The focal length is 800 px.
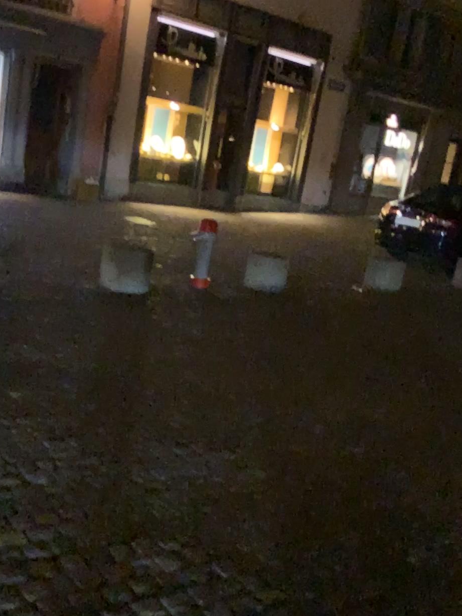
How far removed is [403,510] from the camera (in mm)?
3302

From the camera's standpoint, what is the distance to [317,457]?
12.3ft

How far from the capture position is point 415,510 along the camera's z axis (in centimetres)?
332

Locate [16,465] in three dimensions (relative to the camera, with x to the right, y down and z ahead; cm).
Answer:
(-86, 63, 313)

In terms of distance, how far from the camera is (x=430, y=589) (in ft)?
8.78

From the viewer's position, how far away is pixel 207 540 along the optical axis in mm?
2759

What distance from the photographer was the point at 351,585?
2.62 meters

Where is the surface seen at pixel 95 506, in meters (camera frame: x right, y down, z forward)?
(-0.50, 0.73, 2.89)

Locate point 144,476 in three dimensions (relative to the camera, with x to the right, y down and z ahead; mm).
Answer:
(-355, 690, 3228)

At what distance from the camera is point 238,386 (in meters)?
4.72

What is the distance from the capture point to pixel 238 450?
3700 millimetres

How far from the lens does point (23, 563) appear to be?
95.2 inches
